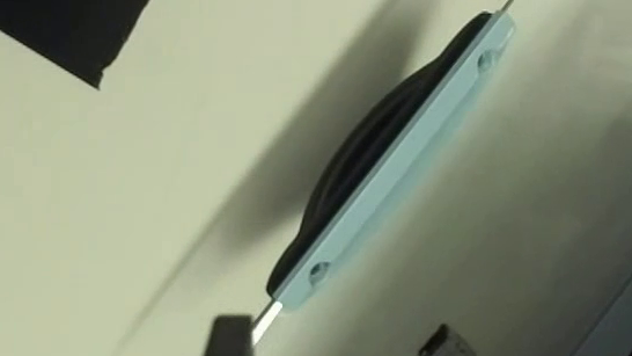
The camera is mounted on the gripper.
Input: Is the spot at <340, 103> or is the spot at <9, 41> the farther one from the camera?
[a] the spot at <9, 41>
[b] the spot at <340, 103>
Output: [b] the spot at <340, 103>
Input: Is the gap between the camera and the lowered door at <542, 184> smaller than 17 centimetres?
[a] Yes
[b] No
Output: [b] No
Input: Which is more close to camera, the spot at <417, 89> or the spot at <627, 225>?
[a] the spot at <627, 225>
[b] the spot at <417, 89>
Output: [b] the spot at <417, 89>
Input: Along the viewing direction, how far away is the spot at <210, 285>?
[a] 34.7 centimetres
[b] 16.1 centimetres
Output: [a] 34.7 centimetres
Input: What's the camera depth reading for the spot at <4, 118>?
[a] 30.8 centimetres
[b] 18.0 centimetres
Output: [a] 30.8 centimetres
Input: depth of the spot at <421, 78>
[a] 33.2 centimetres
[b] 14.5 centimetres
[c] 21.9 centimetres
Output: [a] 33.2 centimetres
